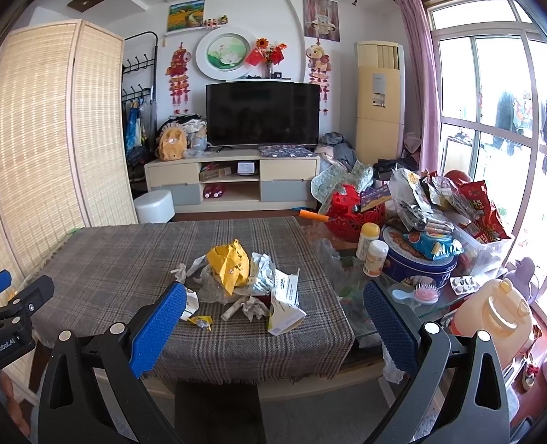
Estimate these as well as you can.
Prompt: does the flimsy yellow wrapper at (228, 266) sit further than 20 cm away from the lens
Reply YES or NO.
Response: YES

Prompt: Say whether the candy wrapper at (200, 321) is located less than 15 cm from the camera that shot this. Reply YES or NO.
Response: NO

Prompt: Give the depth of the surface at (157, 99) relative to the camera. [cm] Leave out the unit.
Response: 177.3

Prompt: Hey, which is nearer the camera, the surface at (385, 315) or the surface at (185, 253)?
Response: surface at (385, 315)

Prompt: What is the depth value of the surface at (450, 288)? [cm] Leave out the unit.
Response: 42.4

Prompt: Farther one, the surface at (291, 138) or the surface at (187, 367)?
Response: surface at (291, 138)

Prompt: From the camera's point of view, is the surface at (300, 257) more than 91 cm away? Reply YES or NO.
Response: NO

